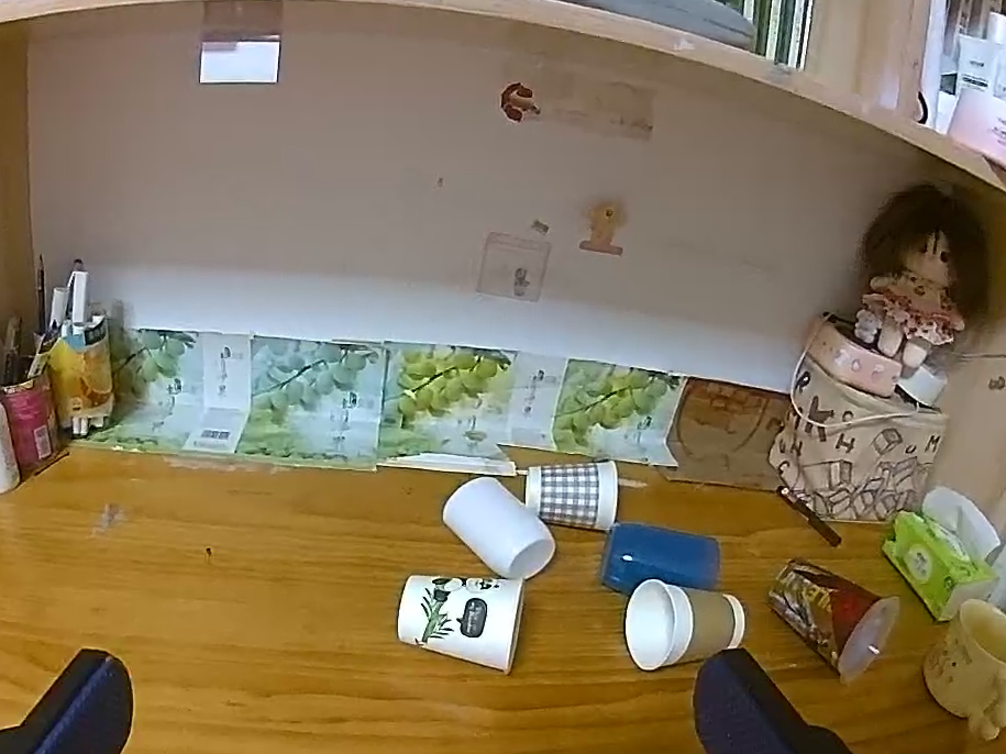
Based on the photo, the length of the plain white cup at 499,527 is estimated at 103 mm.
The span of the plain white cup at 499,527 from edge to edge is 62 mm.
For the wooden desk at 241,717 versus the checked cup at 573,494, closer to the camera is the wooden desk.
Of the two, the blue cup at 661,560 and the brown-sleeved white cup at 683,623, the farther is the blue cup.
